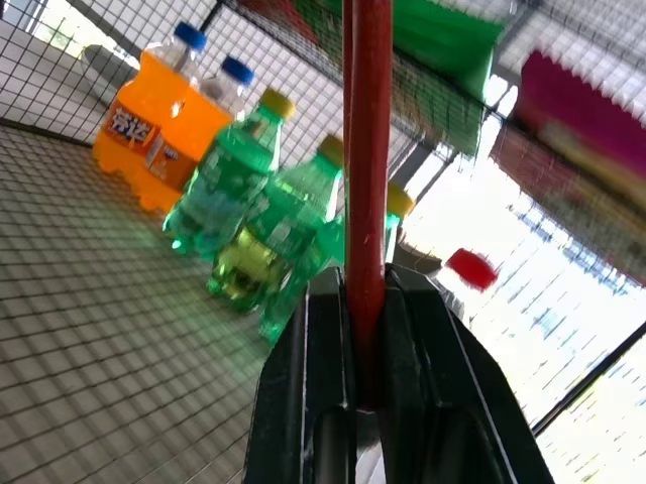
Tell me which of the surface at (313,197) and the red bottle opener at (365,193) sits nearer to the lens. Measured from the camera, the closer of the surface at (313,197) and the red bottle opener at (365,193) is the red bottle opener at (365,193).
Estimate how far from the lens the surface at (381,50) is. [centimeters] Looking through the camera, the surface at (381,50) is about 6.8 cm away.
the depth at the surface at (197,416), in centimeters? Relative to the camera, the surface at (197,416) sits at a depth of 22.0 cm.
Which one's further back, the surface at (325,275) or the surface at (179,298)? In terms of distance to the camera, between the surface at (325,275) and the surface at (179,298) the larger belongs to the surface at (179,298).
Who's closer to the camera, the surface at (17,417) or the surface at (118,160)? In this photo, of the surface at (17,417) and the surface at (118,160), the one closer to the camera is the surface at (17,417).
